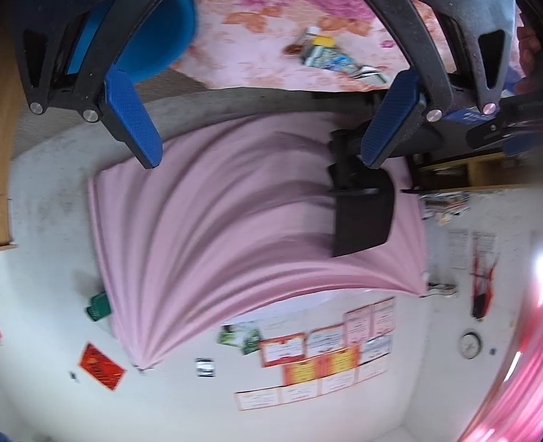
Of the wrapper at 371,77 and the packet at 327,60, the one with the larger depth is the wrapper.
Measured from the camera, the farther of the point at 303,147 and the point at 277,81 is the point at 303,147.
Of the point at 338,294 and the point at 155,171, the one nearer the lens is the point at 155,171.
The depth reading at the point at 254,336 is forty-six inches.
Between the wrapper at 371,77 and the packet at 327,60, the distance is five inches.
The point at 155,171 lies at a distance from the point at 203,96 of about nineteen inches.
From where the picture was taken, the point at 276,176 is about forty-three inches away.
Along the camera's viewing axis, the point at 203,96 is forty-two inches out.
